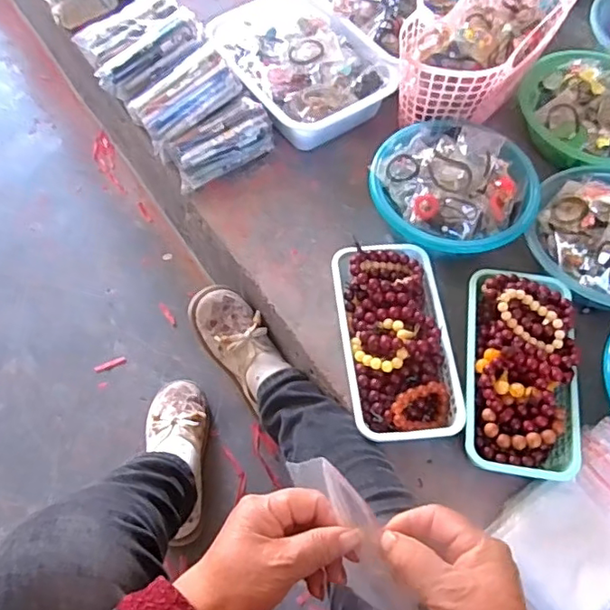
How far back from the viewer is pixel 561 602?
1.955 ft

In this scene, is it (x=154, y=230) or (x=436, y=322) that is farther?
(x=154, y=230)

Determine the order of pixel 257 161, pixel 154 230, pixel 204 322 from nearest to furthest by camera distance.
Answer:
pixel 204 322 < pixel 257 161 < pixel 154 230

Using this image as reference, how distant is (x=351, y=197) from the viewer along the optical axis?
88.8cm

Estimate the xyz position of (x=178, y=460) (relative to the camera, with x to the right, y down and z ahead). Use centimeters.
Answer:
(-16.4, 20.3, 72.2)

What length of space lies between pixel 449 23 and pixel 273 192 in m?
0.35

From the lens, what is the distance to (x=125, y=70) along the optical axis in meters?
0.89

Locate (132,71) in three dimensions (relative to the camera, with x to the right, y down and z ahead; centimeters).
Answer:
(-26.0, -34.4, 89.2)

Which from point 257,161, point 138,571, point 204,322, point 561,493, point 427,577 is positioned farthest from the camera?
point 257,161

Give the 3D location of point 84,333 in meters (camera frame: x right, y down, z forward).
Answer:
(-0.368, 0.050, 0.947)

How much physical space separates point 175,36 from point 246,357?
1.585 feet

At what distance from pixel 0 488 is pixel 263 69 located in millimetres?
744

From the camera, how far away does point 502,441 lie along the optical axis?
65.4 cm

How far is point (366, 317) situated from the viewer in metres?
0.72

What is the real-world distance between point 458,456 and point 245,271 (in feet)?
1.24

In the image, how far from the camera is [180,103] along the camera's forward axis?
33.71 inches

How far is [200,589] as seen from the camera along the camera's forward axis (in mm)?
321

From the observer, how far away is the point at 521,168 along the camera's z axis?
32.17 inches

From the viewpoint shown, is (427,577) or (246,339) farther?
(246,339)

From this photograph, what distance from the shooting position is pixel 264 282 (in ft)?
2.63

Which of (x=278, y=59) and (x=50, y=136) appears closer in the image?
(x=278, y=59)

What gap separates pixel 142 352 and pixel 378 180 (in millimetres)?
461

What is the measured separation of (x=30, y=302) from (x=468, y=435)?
0.76 metres
